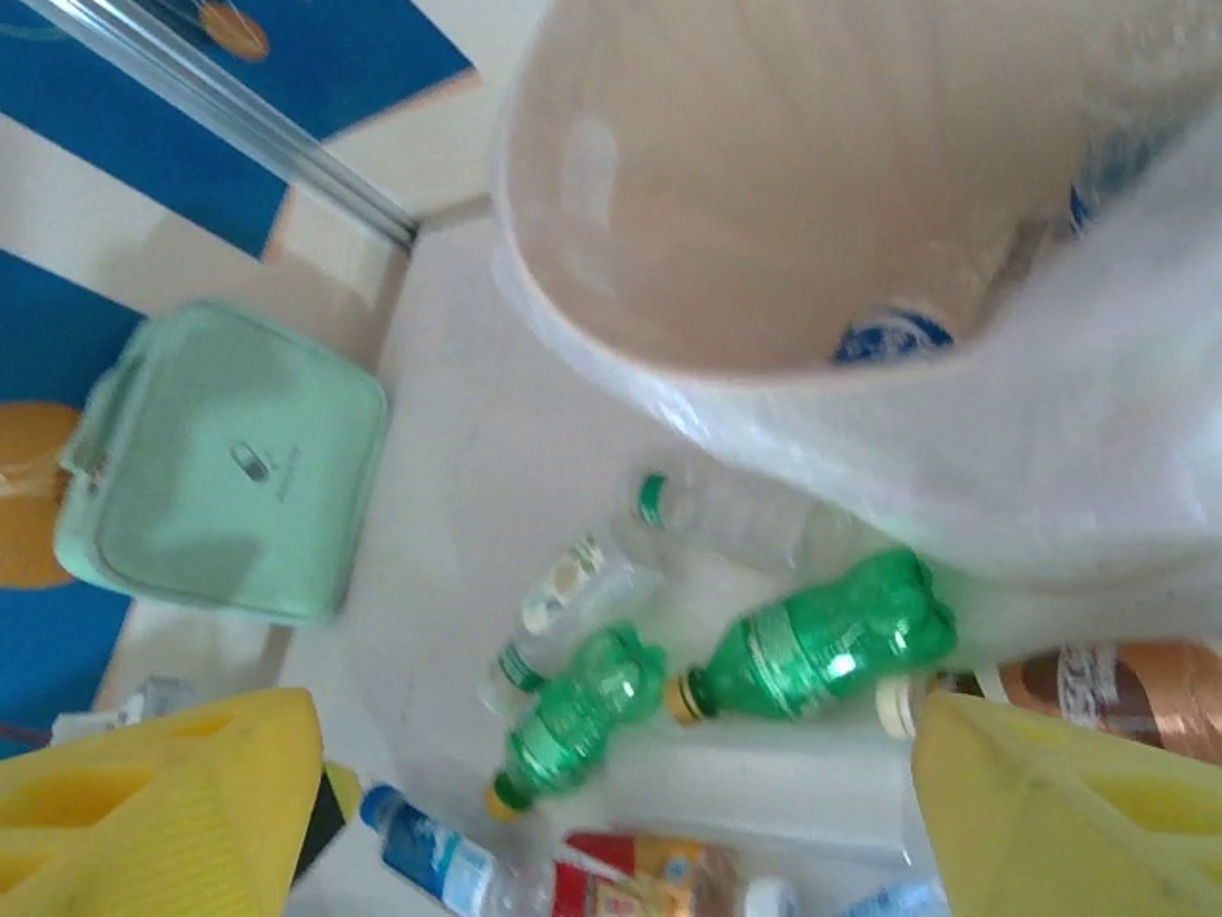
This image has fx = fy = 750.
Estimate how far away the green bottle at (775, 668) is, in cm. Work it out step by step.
True size ≈ 15.5 cm
Endpoints: (675, 714), (932, 596)
Apparent size = sqrt((932 - 675)^2 + (714 - 596)^2) = 283 px
Distance from the camera = focal length * true size / apparent size = 750 * 15.5 / 283 = 41.1 cm
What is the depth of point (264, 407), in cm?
66.8
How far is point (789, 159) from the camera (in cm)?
36.7
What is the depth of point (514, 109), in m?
0.262
